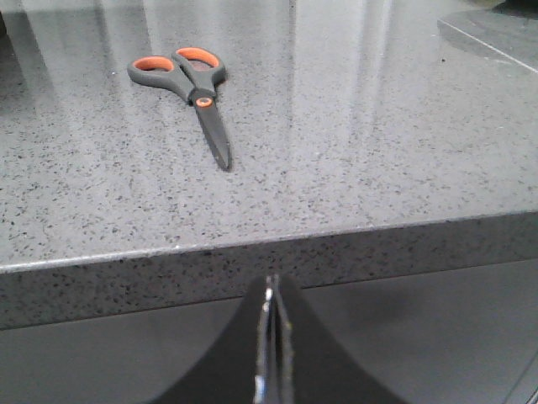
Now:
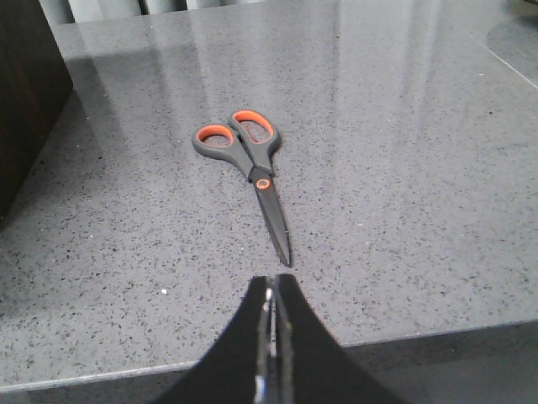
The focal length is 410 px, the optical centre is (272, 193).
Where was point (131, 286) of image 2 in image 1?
[34, 188]
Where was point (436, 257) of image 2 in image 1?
[390, 164]
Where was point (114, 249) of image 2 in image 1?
[20, 156]
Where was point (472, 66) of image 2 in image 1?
[424, 29]
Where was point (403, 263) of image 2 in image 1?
[355, 169]
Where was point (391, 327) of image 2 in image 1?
[340, 221]
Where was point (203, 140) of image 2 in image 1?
[140, 68]
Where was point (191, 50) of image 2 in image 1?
[138, 9]
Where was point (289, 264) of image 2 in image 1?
[228, 168]
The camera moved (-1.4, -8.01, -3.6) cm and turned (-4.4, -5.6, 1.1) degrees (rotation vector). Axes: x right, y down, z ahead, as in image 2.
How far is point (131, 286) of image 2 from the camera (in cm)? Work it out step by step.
Match in image 1: (34, 188)
Lens distortion: small
Corrected for the turn = (34, 188) rotated by (4.4, 5.6, -1.1) degrees = (84, 161)
Disparity in y = 161 - 286 = -125 px
Pixels from centre = 161 - 193 = -32 px
Depth = (focal length · move down - pixels from centre · move ahead) / disparity = (410 · (-8.01) - (-32) · (-3.6)) / (-125) = (-3284.1 - 115.2) / (-125) = -3399.3 / (-125) = 27.2 cm
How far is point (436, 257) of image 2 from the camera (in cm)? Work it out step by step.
Match in image 1: (390, 164)
Lens distortion: small
Corrected for the turn = (390, 164) rotated by (4.4, 5.6, -1.1) degrees = (435, 128)
Disparity in y = 128 - 257 = -129 px
Pixels from centre = 128 - 193 = -65 px
Depth = (focal length · move down - pixels from centre · move ahead) / disparity = (410 · (-8.01) - (-65) · (-3.6)) / (-129) = (-3284.1 - 234) / (-129) = -3518.1 / (-129) = 27.3 cm
